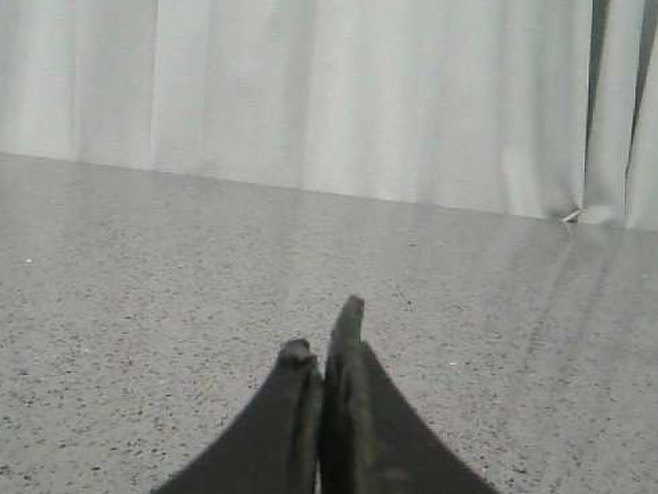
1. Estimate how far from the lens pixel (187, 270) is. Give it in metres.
Roughly 0.495 m from the viewpoint.
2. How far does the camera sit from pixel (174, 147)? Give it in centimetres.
Maybe 78.8 cm.
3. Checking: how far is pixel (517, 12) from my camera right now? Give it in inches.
Roughly 28.7 in.
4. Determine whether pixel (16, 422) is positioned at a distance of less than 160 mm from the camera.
No
